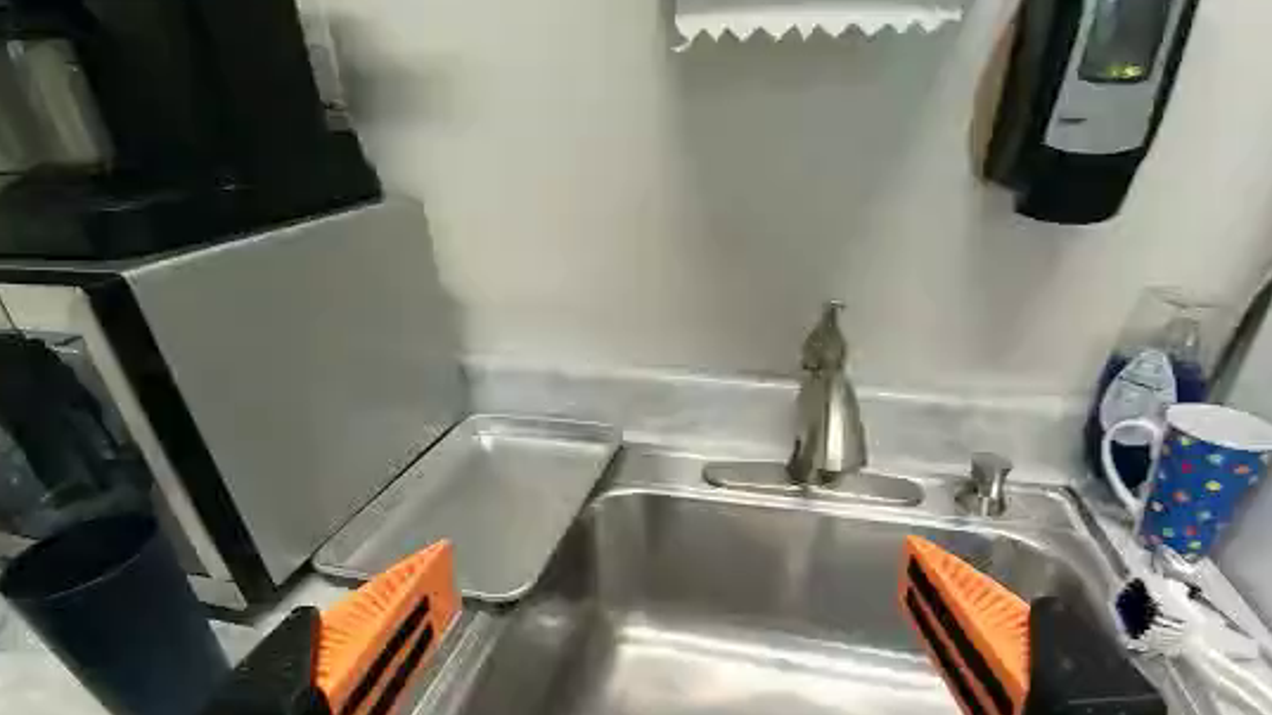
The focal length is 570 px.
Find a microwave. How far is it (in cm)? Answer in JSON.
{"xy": [242, 384], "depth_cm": 46.0}
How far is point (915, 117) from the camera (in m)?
0.580
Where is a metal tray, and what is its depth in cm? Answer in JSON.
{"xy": [500, 486], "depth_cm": 69.5}
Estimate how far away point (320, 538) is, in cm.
55.7
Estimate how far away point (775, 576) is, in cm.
69.3
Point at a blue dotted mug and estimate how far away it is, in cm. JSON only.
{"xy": [1216, 451], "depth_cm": 49.4}
